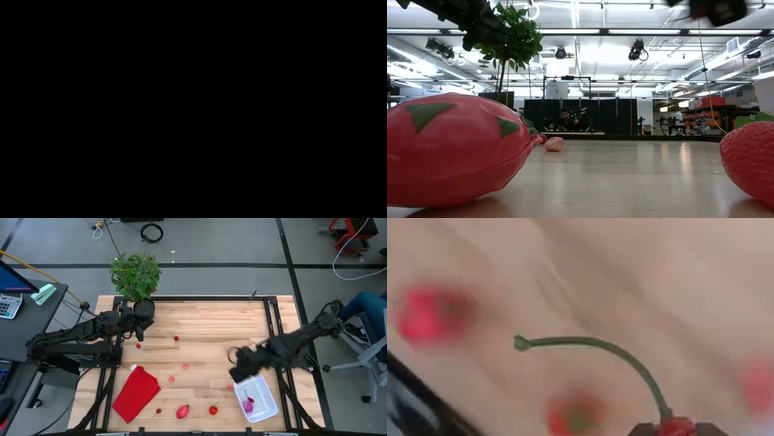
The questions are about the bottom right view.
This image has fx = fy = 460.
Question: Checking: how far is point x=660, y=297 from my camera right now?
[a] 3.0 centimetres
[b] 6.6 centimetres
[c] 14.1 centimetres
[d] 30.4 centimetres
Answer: [d]

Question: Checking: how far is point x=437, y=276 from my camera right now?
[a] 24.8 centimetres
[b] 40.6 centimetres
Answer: [b]

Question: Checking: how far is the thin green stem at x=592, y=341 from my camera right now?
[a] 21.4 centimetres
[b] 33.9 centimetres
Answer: [b]

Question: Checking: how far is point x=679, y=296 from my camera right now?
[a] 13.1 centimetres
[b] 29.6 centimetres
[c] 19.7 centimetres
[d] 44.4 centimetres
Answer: [b]

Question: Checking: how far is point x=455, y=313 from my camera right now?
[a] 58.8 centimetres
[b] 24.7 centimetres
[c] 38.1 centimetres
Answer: [c]

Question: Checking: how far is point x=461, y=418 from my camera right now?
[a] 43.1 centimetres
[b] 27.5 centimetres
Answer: [a]

